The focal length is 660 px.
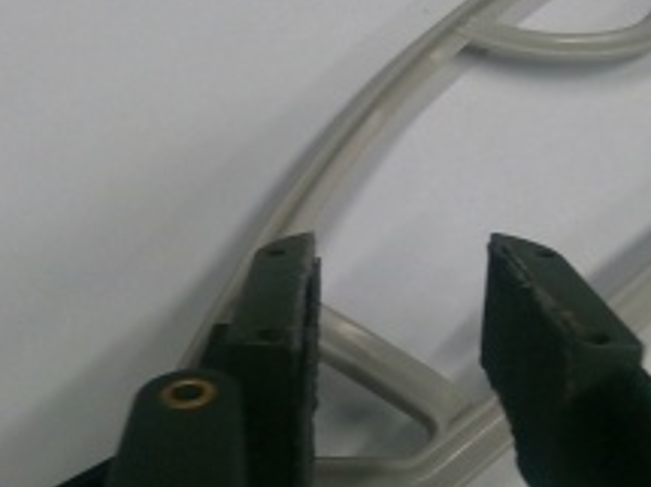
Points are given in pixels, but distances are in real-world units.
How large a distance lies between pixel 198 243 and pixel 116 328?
0.090 feet

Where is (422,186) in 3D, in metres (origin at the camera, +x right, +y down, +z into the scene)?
(0.026, -0.015, 0.174)

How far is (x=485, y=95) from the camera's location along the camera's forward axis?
191 millimetres

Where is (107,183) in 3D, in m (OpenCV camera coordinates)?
(-0.054, -0.015, 0.164)

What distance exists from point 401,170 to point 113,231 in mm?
75

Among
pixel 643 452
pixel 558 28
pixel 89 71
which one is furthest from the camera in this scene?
pixel 558 28

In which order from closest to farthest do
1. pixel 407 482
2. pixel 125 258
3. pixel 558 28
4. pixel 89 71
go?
1. pixel 407 482
2. pixel 125 258
3. pixel 89 71
4. pixel 558 28

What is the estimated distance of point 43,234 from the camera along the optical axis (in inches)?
6.14

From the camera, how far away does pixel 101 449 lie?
0.446 ft

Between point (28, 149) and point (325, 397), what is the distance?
9.6 centimetres

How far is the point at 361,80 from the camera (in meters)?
0.188

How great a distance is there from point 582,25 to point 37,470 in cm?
19.8

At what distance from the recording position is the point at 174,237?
159 millimetres

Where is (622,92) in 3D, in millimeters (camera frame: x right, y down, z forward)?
(91, -46, 199)

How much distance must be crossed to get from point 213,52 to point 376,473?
0.396ft

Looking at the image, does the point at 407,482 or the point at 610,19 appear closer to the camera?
the point at 407,482

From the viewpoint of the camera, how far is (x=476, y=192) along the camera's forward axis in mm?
176

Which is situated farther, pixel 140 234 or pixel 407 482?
pixel 140 234

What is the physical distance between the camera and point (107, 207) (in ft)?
0.528

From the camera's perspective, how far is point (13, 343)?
144mm

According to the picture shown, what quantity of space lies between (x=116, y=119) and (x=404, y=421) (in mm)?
105

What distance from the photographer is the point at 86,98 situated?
17.4cm

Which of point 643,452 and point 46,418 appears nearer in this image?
point 643,452
